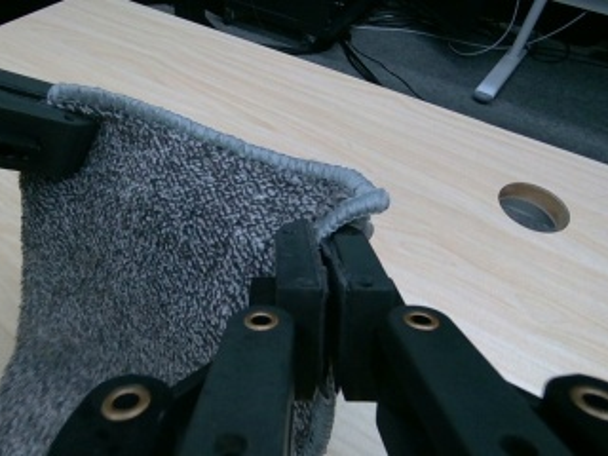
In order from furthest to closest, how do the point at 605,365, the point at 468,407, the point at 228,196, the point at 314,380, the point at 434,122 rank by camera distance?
the point at 434,122, the point at 605,365, the point at 228,196, the point at 314,380, the point at 468,407

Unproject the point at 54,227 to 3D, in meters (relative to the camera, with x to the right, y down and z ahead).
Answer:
(-0.083, 0.000, 0.132)

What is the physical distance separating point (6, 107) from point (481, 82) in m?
1.747

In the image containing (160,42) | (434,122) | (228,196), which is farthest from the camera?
(160,42)

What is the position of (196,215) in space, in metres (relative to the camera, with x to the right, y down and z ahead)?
(-0.027, -0.003, 0.102)

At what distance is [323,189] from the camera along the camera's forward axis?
0.099 m

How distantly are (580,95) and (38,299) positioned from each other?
6.476ft

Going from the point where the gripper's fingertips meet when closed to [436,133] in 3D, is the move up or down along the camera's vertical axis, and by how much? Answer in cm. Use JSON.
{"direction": "up", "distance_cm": 8.7}

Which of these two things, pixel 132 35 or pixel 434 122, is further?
pixel 132 35

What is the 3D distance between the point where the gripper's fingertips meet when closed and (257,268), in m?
0.022

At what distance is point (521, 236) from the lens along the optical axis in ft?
0.954

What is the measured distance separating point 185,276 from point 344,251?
4.2 centimetres

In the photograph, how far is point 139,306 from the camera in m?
0.116

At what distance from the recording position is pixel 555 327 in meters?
0.247

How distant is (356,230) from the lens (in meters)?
0.098

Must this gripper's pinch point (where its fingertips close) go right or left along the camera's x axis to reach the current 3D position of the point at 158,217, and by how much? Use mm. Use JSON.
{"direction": "left", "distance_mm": 41}

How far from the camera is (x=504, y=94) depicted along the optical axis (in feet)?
5.295

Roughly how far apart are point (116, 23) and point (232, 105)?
206 mm

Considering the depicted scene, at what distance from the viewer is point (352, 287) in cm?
7.5

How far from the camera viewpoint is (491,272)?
26.9 cm

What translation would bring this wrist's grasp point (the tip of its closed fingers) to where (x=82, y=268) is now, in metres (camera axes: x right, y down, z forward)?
(-0.074, 0.007, 0.017)

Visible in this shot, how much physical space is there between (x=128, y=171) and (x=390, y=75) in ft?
5.493

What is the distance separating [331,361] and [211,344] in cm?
3.1

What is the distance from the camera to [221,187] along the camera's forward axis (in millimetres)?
104

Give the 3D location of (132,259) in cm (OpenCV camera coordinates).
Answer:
(-5.0, 0.9, 11.6)

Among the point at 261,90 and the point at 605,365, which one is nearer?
the point at 605,365

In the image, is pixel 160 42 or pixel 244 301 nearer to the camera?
pixel 244 301
